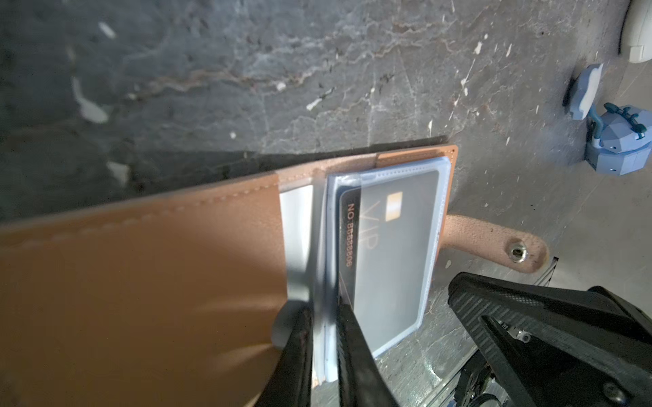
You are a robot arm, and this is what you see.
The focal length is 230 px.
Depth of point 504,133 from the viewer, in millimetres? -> 165 millimetres from the camera.
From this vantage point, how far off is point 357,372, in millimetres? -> Maybe 66 millimetres.
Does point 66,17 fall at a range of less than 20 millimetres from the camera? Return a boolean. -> false
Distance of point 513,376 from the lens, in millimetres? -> I'd estimate 119 millimetres.
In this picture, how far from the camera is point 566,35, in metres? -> It's roughly 0.18 metres from the lens.
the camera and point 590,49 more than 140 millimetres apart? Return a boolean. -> true
